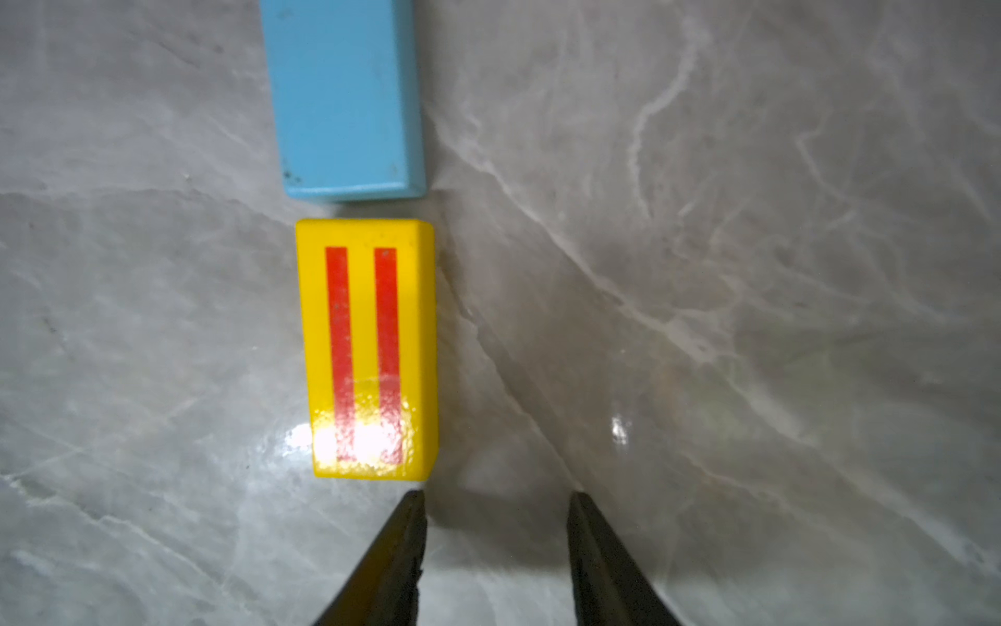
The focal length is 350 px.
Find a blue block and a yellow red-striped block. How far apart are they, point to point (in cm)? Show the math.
Blue block: at (342, 48), depth ~ 7.3 cm
Yellow red-striped block: at (366, 262), depth ~ 7.9 cm
Offset in the image plane ~ 4.0 cm
Depth offset = 7.9 - 7.3 = 0.6 cm
Straight-line distance = sqrt(offset in the image plane**2 + depth offset**2) = sqrt(4.0**2 + 0.6**2) = 4.0 cm
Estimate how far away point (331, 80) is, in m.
0.07
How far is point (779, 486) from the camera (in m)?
0.10
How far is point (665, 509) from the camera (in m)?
0.10
